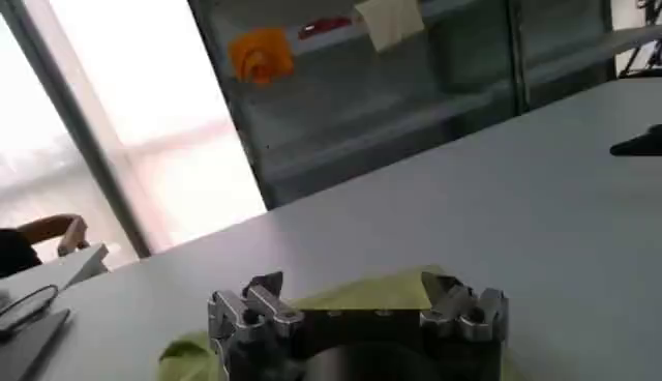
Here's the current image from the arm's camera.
which farther the shirt at [352, 293] or the spot at [452, 38]	The spot at [452, 38]
which farther the spot at [594, 330] or the spot at [173, 128]	The spot at [173, 128]
camera depth of the spot at [137, 105]	1.54 m
depth reading for the spot at [77, 123]	1.50 m
d(the shirt at [352, 293], the spot at [47, 232])	1.69 m
